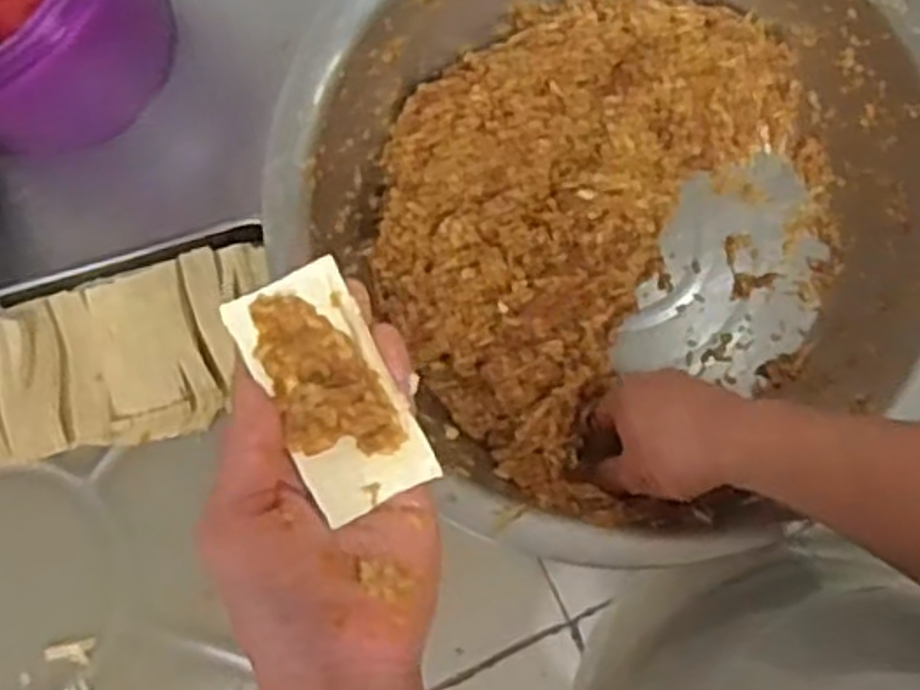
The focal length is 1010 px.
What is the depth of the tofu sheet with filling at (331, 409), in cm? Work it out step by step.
Endpoints: (275, 281), (386, 504)
True span ≈ 11.2 cm
Span in the image = √((386 − 275)² + (504 − 281)²) = 249 px
Depth = focal length × true span / span in the image = 1010 × 11.2 / 249 = 45.4 cm
